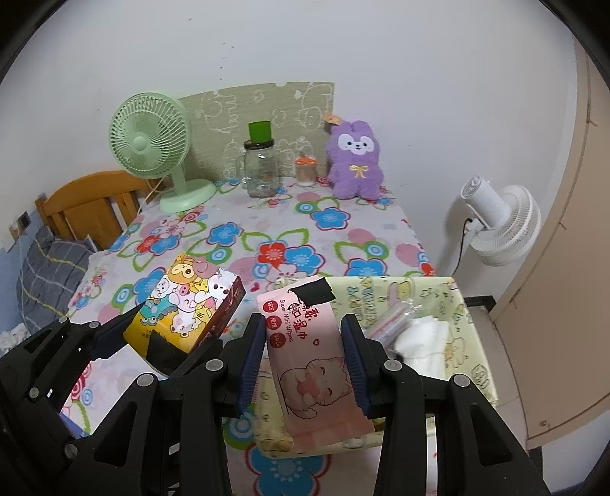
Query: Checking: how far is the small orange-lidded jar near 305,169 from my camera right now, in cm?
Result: 57 cm
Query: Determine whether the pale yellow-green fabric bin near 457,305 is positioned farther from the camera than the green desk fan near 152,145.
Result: No
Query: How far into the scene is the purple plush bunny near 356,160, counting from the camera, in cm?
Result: 51 cm
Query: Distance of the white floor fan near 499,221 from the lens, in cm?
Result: 50 cm
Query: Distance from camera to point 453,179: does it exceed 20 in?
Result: Yes
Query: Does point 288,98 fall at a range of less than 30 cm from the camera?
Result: No
